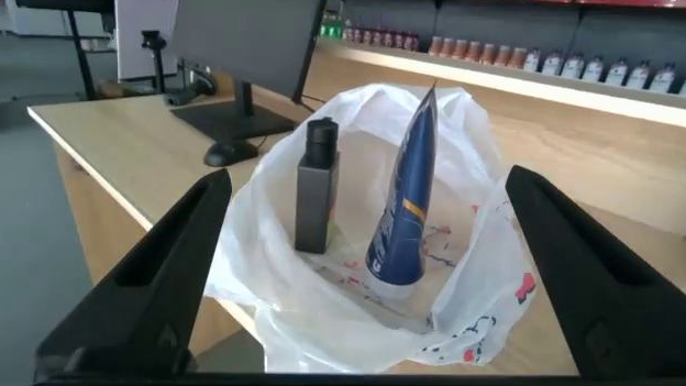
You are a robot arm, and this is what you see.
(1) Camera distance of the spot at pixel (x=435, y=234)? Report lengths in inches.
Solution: 17.0 in
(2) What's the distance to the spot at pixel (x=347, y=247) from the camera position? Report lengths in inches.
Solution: 15.3 in
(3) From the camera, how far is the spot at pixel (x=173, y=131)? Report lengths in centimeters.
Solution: 69.2 cm
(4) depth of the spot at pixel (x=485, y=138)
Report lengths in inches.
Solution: 15.7 in
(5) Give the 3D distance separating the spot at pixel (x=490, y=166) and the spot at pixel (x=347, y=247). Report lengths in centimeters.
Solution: 17.4 cm
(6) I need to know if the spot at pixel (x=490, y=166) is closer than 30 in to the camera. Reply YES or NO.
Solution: YES
